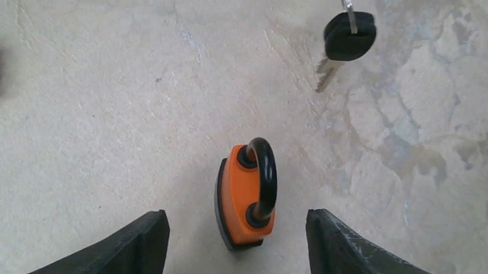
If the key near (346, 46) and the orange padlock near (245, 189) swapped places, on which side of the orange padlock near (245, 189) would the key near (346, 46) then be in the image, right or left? Left.
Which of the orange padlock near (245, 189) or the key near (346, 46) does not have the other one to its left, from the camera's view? The orange padlock.
